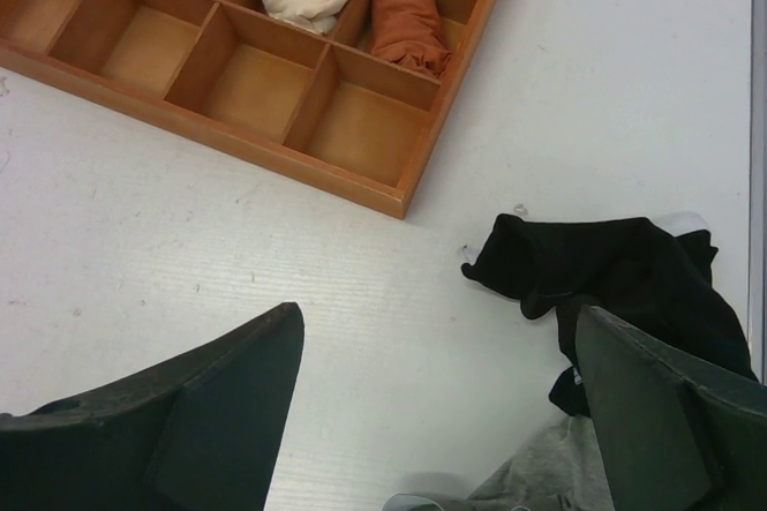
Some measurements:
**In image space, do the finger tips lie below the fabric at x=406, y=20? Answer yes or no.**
Yes.

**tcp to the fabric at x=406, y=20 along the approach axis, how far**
Roughly 283mm ahead of the tips.

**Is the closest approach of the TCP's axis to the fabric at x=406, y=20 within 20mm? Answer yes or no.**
No

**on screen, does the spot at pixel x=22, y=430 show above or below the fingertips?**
In the picture, the spot at pixel x=22, y=430 is below the fingertips.

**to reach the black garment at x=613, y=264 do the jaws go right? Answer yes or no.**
Yes

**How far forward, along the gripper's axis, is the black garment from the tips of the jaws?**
Still 133mm.

